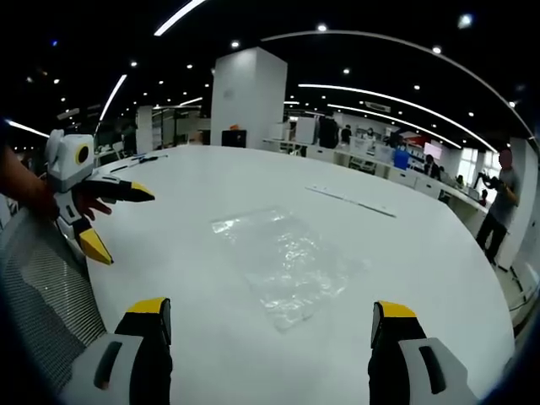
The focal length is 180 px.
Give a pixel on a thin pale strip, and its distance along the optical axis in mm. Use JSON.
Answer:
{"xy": [347, 200], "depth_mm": 514}

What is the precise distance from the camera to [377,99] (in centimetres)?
364.9

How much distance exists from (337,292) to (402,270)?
0.15 m

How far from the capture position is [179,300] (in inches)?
6.92

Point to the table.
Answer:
(439, 253)

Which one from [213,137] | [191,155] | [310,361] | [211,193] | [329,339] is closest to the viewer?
[310,361]

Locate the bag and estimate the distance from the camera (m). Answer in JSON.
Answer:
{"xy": [287, 261], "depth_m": 0.259}

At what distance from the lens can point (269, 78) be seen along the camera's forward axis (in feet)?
6.91

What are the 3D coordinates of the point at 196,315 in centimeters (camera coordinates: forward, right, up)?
(16.3, -8.1, -11.1)

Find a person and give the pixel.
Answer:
(498, 202)

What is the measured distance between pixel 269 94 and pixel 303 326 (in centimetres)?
284.0

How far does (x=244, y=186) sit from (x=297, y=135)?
204.5cm

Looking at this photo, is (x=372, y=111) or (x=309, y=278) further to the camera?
(x=372, y=111)

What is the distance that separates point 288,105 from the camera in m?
4.79

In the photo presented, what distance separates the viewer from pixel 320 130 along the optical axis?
2.12 meters

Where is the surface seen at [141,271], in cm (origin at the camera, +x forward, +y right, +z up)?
(20.1, -18.5, -8.2)

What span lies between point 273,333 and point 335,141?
2383 mm

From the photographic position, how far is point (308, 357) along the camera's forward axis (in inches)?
5.15

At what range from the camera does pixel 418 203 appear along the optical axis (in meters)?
0.60

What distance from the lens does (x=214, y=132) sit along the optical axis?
2.45 m
